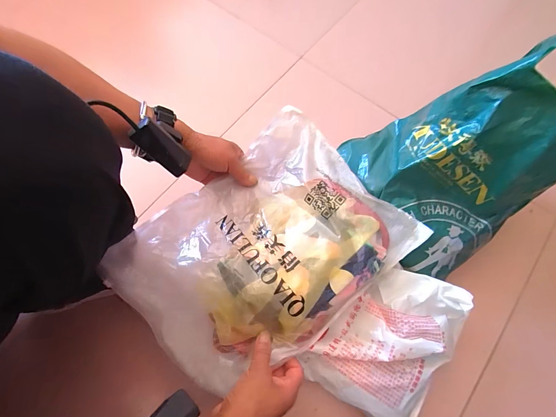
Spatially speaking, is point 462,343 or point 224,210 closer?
point 224,210

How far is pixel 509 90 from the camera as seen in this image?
0.328 metres

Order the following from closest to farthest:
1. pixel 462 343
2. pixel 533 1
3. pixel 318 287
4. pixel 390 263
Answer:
pixel 318 287 → pixel 390 263 → pixel 462 343 → pixel 533 1

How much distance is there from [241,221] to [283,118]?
0.171 meters

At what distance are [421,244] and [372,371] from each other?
0.607ft

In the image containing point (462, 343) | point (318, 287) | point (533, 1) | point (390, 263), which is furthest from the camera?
point (533, 1)

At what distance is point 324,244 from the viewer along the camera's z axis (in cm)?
38.8

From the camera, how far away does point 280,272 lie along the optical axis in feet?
1.216

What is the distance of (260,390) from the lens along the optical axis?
12.26 inches

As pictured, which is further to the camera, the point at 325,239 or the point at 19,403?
the point at 19,403

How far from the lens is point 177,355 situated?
39.8 cm

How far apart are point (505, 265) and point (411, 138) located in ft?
0.996

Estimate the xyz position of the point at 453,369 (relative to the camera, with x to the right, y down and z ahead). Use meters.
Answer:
(0.286, 0.262, 0.475)

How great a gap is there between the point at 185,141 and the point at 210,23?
76.1 cm

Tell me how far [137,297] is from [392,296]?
35.6 cm

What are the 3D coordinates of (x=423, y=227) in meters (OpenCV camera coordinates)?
(0.207, 0.027, 0.415)

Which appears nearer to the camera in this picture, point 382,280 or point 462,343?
point 382,280

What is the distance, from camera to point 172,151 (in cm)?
33.9

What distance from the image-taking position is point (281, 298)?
361 mm

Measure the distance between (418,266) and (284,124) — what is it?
11.44 inches

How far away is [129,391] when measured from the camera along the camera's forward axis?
50.8 cm

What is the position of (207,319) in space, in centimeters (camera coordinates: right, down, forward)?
(-9.7, 15.0, 39.6)

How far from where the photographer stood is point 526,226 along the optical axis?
52.9cm
